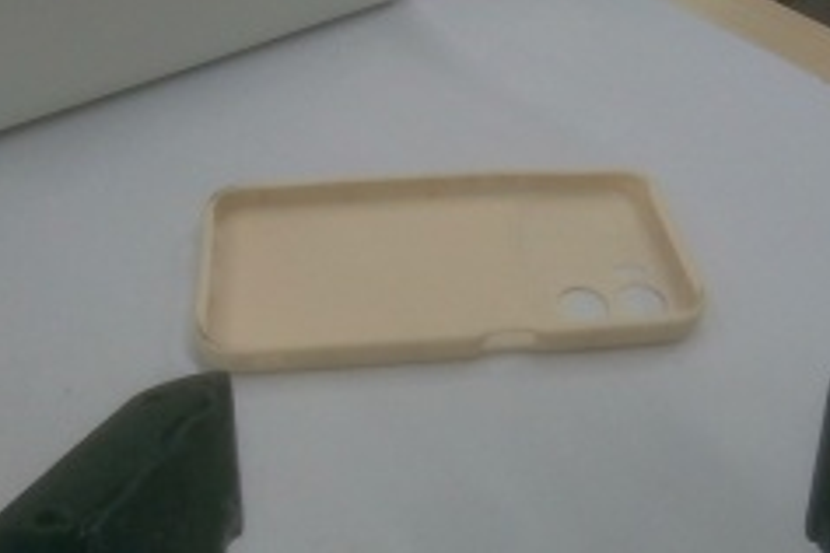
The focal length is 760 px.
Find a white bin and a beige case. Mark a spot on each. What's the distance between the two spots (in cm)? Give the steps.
White bin: pixel (47, 19), depth ≈ 28.2 cm
Beige case: pixel (432, 264), depth ≈ 27.1 cm
Offset in the image plane ≈ 17.1 cm
Depth offset = 28.2 - 27.1 = 1.1 cm
Straight-line distance = sqrt(offset in the image plane^2 + depth offset^2) = sqrt(17.1^2 + 1.1^2) = 17.1 cm
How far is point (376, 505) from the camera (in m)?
0.213
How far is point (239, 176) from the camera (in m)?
0.295
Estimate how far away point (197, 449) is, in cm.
8.4
